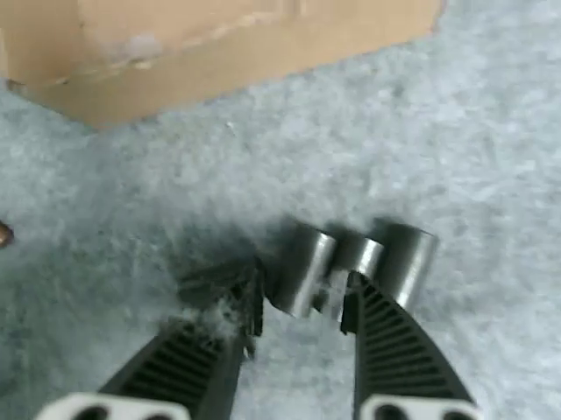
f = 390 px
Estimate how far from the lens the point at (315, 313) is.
Approximately 16.0 centimetres.
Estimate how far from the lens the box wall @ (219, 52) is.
Approximately 13.3 centimetres.
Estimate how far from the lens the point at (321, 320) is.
Approximately 16.0 centimetres.
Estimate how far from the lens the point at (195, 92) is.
Approximately 16.0 centimetres.
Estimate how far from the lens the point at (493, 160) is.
Approximately 15.7 centimetres.
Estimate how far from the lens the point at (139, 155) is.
Approximately 17.4 centimetres.
